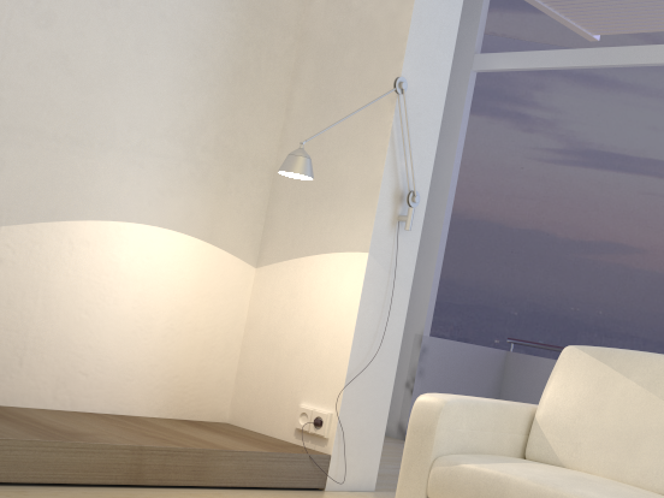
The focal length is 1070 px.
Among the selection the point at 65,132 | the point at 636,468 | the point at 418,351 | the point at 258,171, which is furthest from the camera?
the point at 418,351

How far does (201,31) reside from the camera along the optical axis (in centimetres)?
492

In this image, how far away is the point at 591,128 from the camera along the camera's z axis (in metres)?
11.2

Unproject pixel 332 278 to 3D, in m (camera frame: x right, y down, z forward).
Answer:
(0.00, 0.14, 4.95)

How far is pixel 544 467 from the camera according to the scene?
3758 millimetres

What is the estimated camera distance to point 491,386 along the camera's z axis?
846 centimetres

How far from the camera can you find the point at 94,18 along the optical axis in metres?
4.49

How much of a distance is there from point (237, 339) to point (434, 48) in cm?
169

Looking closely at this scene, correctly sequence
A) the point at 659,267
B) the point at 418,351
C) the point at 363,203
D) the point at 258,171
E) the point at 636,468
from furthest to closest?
the point at 659,267
the point at 418,351
the point at 258,171
the point at 363,203
the point at 636,468

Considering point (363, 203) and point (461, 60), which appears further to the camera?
point (461, 60)

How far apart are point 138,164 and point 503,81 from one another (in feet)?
23.7

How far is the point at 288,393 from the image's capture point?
5011 millimetres

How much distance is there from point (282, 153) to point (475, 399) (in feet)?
6.26

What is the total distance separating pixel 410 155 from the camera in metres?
4.87

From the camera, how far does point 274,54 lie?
5.27 metres

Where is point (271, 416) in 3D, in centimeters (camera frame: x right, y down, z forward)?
(-29, 80, 506)

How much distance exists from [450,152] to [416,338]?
139 cm

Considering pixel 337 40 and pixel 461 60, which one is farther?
pixel 461 60

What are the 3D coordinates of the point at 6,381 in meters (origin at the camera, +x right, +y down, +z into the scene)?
(-1.34, 0.55, 4.33)

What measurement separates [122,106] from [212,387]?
144 cm

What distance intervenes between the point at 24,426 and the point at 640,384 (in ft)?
7.44

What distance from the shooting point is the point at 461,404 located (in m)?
3.83

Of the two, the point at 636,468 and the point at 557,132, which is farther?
the point at 557,132
